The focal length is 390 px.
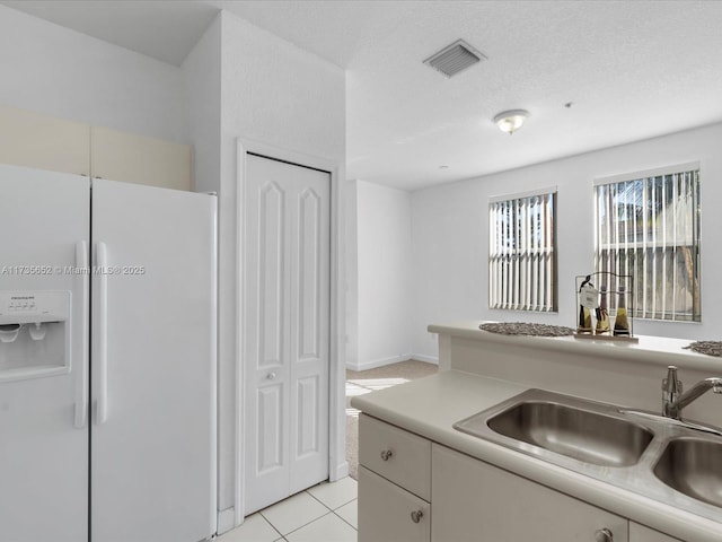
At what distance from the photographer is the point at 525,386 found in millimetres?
1539

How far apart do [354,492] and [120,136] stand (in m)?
2.41

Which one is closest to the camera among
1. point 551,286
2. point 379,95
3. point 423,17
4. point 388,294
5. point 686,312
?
point 423,17

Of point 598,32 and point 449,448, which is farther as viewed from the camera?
point 598,32

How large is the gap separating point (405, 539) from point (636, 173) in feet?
14.1

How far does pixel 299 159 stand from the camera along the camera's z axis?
2334mm

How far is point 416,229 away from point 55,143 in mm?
4954

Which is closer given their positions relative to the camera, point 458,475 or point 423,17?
point 458,475

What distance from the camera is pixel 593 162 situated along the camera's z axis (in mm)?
4289

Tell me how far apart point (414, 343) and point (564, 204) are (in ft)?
9.80

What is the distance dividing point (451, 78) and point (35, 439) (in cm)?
303

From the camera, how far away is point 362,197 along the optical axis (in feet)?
18.2

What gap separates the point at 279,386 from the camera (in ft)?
7.42

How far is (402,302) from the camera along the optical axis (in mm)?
6191

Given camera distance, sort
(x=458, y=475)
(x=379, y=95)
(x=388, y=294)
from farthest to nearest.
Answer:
(x=388, y=294) → (x=379, y=95) → (x=458, y=475)

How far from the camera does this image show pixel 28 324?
1.43 metres

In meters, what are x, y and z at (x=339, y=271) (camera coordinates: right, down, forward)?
(-0.14, 0.00, 2.52)

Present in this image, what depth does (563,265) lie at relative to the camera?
14.9 feet

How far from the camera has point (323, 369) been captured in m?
2.47

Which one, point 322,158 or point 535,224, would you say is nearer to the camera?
point 322,158

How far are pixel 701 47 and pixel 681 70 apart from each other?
26cm

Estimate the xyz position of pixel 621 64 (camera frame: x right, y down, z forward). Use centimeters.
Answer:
(172, -136, 255)

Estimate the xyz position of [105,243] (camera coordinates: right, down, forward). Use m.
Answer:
(-1.02, -0.11, 1.54)
